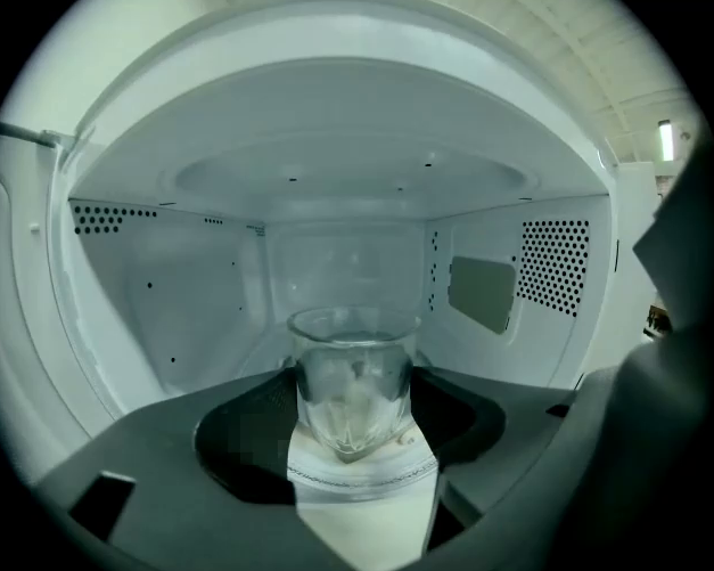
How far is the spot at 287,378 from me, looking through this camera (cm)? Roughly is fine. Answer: 7
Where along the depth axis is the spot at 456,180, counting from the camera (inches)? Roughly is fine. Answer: 6
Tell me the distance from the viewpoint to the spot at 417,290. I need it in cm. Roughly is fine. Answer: 33
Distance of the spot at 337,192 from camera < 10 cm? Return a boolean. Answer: False
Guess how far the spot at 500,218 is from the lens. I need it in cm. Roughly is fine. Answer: 15
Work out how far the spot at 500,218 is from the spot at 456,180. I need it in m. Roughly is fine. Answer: 0.07
